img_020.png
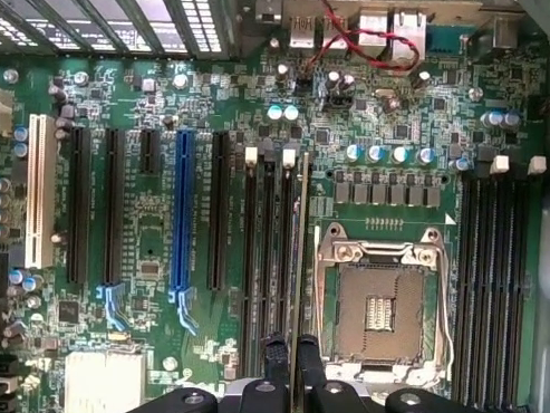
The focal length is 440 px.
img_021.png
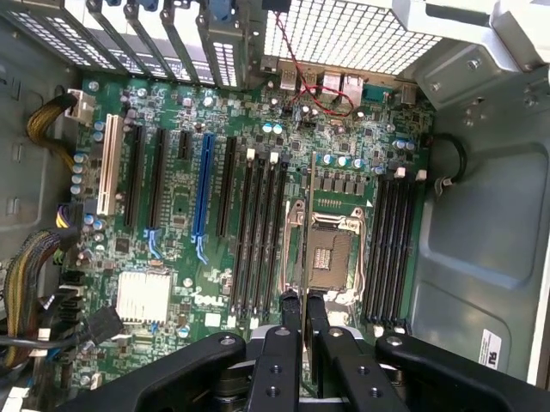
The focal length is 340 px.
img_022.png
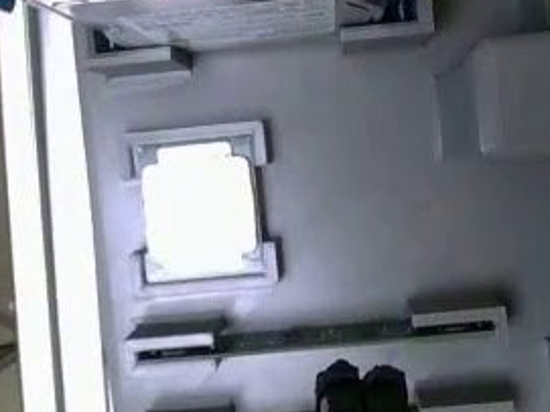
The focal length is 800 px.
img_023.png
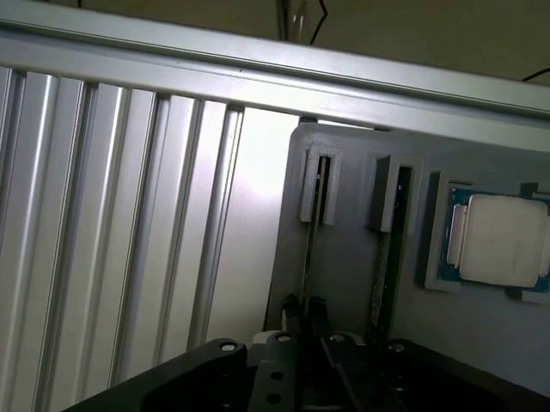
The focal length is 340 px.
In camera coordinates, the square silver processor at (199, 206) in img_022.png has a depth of 308mm.
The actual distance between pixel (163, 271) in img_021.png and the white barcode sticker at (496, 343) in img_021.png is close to 262mm.
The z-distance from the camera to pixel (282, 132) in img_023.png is 178mm.
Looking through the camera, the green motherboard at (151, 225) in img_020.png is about 255mm away.
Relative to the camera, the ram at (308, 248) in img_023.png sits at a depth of 174mm.
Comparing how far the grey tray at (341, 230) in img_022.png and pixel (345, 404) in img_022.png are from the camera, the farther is the grey tray at (341, 230) in img_022.png.
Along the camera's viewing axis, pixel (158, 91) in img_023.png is 180mm out.
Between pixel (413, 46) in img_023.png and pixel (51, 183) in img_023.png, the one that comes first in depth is pixel (51, 183) in img_023.png.
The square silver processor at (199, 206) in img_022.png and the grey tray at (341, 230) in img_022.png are 57mm apart.
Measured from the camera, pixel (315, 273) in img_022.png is 319mm away.
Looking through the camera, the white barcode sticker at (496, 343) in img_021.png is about 214mm away.
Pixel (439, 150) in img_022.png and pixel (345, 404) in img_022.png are 187mm apart.
